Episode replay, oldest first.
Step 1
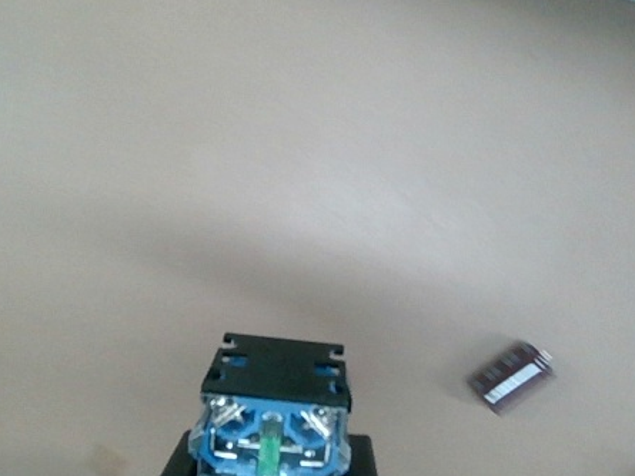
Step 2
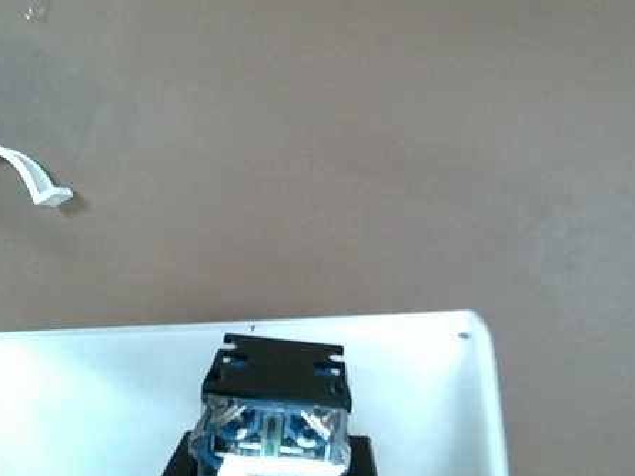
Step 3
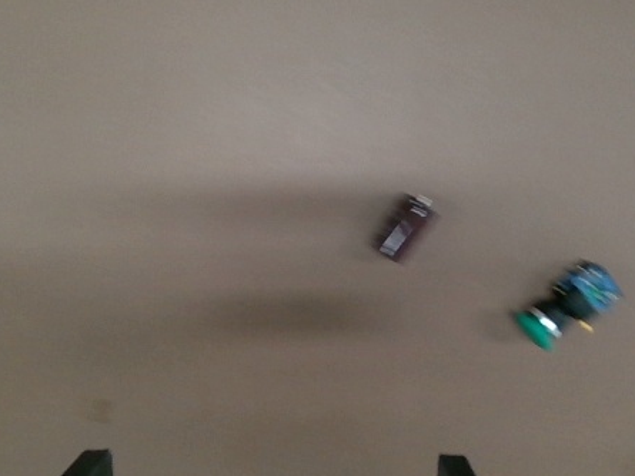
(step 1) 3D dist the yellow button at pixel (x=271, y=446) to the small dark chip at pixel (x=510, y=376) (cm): 30.8
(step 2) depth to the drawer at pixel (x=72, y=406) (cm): 29.8
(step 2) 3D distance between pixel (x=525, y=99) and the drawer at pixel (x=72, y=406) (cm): 38.4
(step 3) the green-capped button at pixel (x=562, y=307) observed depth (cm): 45.5
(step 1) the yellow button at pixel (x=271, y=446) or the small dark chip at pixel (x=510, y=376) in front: yellow button
